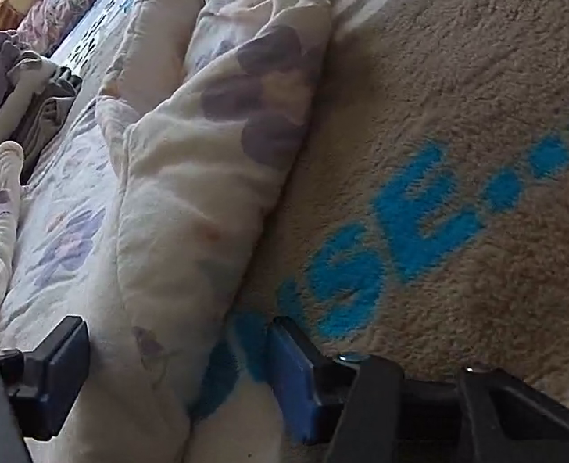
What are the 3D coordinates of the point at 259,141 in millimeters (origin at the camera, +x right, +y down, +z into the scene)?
(-7, -27, 174)

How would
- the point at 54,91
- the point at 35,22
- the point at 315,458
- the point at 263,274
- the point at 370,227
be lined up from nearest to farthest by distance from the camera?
the point at 315,458
the point at 370,227
the point at 263,274
the point at 54,91
the point at 35,22

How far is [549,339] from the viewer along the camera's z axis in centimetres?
9.6

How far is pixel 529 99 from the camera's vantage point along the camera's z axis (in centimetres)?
12.2

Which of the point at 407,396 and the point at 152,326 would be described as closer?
the point at 407,396

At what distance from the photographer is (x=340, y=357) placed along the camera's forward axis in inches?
4.06

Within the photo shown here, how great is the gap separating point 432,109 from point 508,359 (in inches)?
2.78

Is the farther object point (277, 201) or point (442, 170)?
point (277, 201)

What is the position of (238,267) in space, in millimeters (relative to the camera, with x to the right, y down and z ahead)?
(-13, 10, 168)

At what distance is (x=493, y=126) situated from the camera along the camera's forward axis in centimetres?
12.7

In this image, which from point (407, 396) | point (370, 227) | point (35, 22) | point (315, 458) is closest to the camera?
point (407, 396)

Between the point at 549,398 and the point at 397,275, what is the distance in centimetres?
5.2

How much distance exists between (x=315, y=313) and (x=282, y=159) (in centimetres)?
5.3

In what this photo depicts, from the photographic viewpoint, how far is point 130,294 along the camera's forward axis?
15.7 cm

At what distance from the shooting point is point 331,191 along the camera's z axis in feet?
0.53

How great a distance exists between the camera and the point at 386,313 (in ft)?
0.42

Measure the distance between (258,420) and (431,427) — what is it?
6.2cm

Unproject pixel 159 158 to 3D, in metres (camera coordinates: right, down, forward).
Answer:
(-0.039, -0.023, 0.180)

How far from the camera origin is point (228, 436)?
145 millimetres

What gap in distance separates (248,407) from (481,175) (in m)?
0.08

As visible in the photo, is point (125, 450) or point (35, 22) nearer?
point (125, 450)

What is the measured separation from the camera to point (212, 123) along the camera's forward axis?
0.583 ft

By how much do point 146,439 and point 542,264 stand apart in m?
0.11
